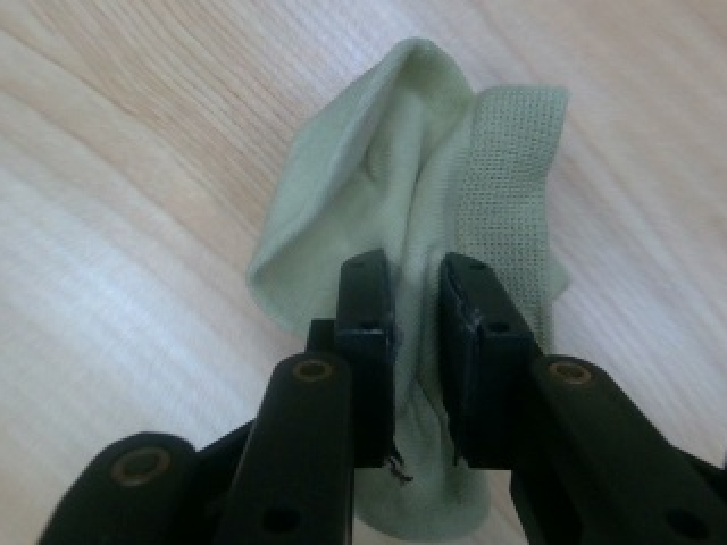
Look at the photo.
How far is point [641, 153] from me, looking through this camera?

0.143 m.

How far is the pale green sock near [394, 171] from me, looking through this camera?

0.109 m.

How far is point [39, 380] from me, looking through this camera?

0.132 m.

How far is point [87, 200] from me, looking through this camera?

0.135 m.

How far is point [462, 280] from me, looking through this camera?

0.090 m.

How far is point [639, 255] from me, looking through this camera?

0.141 m.

Taking depth into account, what's the distance between the pale green sock near [394, 171] and point [462, 280]?

0.033 m.

